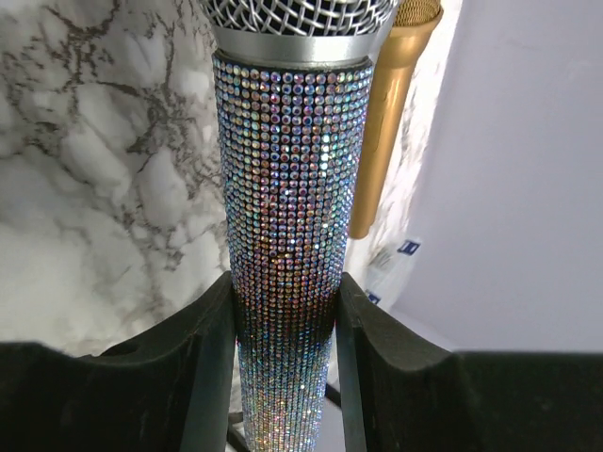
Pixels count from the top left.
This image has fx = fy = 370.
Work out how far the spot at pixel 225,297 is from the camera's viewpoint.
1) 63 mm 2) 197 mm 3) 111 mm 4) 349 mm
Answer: 3
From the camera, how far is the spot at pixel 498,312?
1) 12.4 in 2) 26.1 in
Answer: 2
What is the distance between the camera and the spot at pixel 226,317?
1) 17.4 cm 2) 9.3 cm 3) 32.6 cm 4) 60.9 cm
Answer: 2
